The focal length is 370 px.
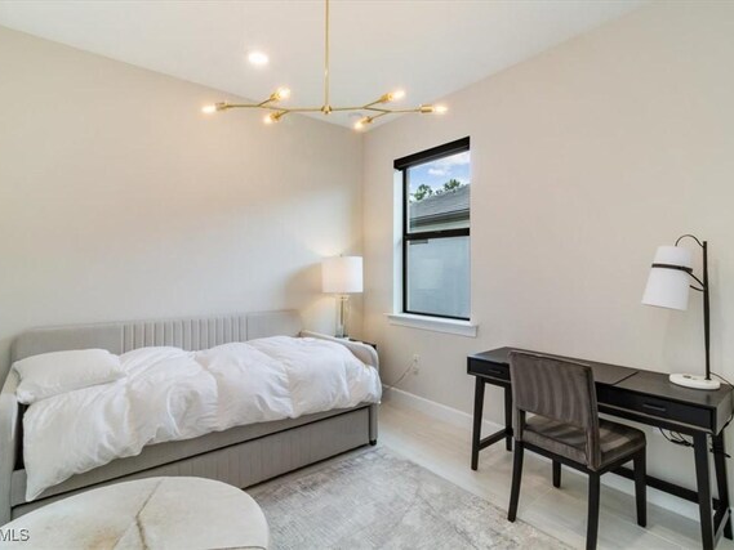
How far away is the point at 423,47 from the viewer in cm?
256

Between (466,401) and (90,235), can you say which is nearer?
(90,235)

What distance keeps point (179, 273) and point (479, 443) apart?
2589 mm

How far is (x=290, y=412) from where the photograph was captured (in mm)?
2259

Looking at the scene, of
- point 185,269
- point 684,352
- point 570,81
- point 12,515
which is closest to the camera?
point 12,515

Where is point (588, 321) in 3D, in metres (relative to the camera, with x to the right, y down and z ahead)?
(1.41, 0.30, 2.43)

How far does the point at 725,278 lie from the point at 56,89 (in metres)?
4.18

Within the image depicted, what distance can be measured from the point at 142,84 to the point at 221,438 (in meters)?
2.66

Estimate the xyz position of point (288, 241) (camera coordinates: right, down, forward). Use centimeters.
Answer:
(-78, -33, 361)

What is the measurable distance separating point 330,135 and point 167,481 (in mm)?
3414

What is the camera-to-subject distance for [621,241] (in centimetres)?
230

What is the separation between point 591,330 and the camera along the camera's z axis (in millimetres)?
2416

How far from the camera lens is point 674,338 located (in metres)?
2.12

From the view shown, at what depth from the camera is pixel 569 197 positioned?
2514 mm

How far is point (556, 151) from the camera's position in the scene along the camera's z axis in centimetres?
258

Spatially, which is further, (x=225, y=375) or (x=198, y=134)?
(x=198, y=134)

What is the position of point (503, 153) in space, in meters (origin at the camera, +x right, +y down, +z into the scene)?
(1.04, -0.93, 2.87)

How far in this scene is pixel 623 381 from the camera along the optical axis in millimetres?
1980

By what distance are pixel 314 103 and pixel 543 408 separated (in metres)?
3.04

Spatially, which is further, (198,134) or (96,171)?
(198,134)

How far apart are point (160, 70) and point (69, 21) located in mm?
631

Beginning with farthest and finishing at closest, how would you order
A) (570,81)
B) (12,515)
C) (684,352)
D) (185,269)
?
(185,269) → (570,81) → (684,352) → (12,515)

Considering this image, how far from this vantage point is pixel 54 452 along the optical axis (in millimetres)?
1554
